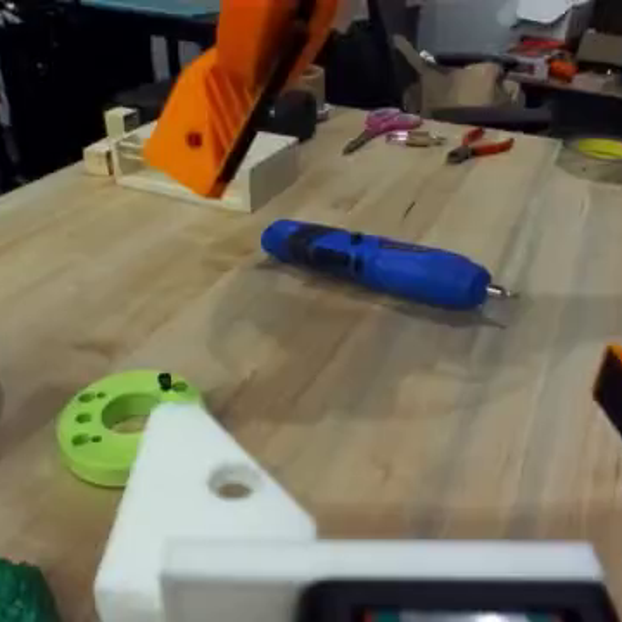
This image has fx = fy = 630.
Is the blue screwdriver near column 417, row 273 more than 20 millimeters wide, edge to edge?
yep

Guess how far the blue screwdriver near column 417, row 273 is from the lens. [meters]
about 0.509 meters

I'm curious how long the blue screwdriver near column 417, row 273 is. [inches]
about 9.0 inches

